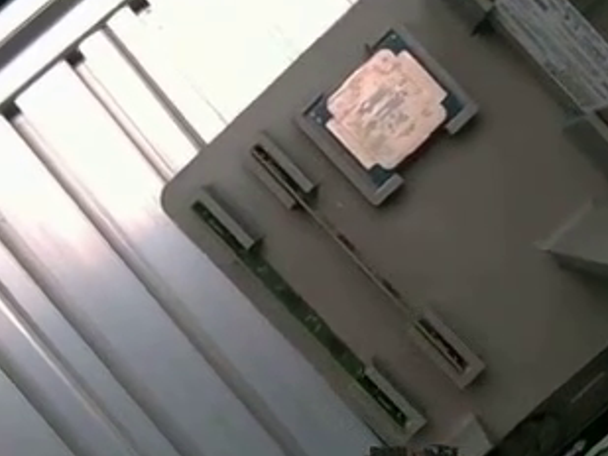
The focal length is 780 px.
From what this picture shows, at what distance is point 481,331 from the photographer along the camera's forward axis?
1.175ft

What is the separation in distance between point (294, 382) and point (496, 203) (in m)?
0.129

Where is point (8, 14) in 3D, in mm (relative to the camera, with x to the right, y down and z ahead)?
(-140, -102, 380)

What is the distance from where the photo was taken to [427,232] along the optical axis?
359mm

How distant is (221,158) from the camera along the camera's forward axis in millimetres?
367

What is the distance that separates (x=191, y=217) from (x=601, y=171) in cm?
18.9

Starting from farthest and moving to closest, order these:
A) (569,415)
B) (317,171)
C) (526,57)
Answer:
(317,171) > (526,57) > (569,415)

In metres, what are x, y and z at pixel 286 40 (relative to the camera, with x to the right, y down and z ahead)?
(-0.008, -0.089, 0.370)

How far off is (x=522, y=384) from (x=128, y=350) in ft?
0.618

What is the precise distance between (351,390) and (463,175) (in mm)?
111

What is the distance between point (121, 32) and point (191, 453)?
20.5 centimetres

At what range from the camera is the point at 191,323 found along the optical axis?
14.84 inches

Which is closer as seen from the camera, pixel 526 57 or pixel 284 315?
pixel 526 57

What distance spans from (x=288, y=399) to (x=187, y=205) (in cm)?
10.6

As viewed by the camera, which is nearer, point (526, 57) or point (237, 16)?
point (526, 57)

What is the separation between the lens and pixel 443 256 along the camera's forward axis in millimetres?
358

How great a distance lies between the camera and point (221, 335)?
376mm

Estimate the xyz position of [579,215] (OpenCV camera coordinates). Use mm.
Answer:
(129, -6, 354)

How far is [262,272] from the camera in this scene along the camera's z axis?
13.67 inches

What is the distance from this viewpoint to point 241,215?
14.40 inches

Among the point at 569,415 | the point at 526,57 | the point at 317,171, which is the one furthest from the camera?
the point at 317,171

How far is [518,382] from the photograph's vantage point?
0.357 meters

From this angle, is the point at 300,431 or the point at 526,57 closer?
the point at 526,57
